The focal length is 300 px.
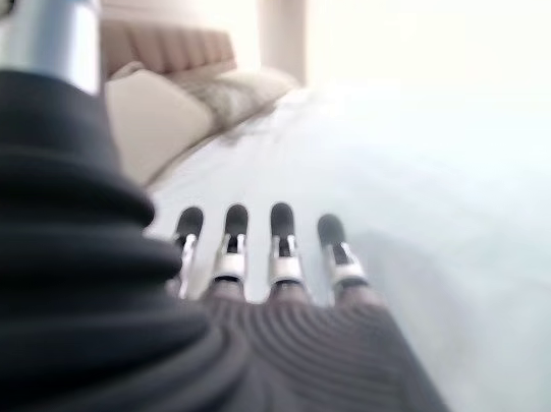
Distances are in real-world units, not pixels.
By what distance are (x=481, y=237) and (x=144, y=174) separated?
591 mm

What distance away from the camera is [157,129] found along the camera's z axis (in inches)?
30.16

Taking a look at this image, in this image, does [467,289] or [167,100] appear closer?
[467,289]

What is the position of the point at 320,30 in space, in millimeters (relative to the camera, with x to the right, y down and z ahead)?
(404, -1619, 2811)

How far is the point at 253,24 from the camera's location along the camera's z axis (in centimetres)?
251.3

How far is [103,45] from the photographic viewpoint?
93.1cm

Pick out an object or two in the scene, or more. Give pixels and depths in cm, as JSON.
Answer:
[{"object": "duvet", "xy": [433, 183], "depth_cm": 43.4}]

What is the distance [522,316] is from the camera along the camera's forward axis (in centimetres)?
29.4

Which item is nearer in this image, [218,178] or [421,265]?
[421,265]

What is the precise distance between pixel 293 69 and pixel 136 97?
2494mm

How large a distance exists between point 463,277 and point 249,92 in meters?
1.080

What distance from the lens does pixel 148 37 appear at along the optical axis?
1142 millimetres

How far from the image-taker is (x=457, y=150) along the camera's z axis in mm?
486

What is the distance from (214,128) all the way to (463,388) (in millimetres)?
911

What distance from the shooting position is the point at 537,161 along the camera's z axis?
0.431m

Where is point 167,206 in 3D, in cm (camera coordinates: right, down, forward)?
(-20.9, 0.1, 56.9)

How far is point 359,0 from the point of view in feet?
8.560
